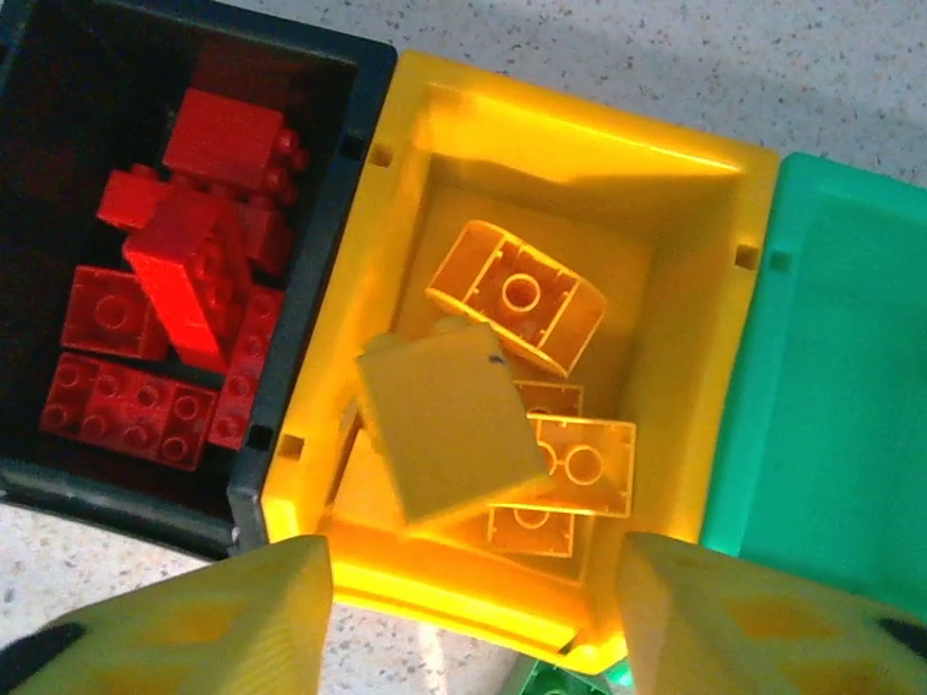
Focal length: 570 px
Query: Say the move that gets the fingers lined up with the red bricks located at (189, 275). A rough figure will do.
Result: Left: 9 centimeters / up: 2 centimeters
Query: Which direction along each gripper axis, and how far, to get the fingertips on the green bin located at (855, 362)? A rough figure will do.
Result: Right: 16 centimeters / down: 4 centimeters / forward: 15 centimeters
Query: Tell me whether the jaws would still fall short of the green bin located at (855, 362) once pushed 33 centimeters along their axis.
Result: No
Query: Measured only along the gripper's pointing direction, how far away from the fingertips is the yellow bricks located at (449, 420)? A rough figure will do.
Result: 3 centimeters
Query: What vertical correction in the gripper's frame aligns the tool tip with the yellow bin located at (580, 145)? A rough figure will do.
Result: Up: 5 centimeters
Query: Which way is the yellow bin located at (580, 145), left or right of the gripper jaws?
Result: Right
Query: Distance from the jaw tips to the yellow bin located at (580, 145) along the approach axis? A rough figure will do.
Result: 12 centimeters
